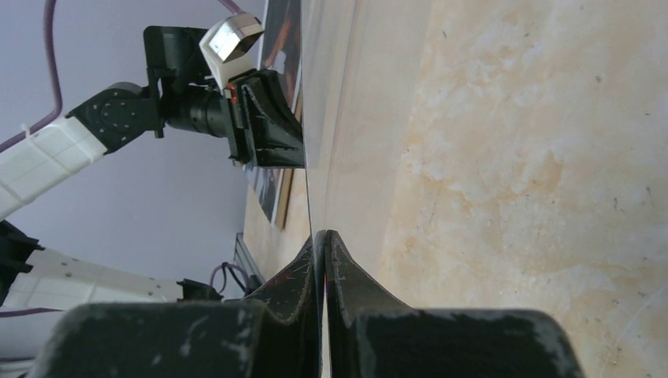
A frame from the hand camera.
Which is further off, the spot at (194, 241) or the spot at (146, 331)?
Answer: the spot at (194, 241)
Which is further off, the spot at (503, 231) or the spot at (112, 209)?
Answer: the spot at (112, 209)
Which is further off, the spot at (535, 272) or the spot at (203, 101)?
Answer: the spot at (203, 101)
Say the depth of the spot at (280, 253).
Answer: 541 mm
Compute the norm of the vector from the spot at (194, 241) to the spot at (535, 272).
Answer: 791 mm
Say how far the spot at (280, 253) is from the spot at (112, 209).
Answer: 444 mm
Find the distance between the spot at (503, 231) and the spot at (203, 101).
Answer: 328 mm
